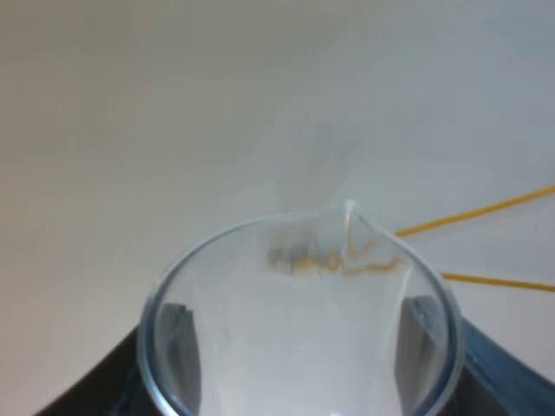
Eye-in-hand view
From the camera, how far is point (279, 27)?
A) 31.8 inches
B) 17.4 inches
A
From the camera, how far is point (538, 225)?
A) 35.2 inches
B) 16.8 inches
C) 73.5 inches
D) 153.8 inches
A
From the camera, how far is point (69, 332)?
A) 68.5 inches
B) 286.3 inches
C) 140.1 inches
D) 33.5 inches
D
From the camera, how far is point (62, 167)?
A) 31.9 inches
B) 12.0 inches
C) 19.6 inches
A
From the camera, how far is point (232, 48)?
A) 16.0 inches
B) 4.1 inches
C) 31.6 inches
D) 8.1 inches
C
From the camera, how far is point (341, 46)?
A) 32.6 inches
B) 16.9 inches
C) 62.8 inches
A
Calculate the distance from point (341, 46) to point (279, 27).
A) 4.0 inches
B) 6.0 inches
A
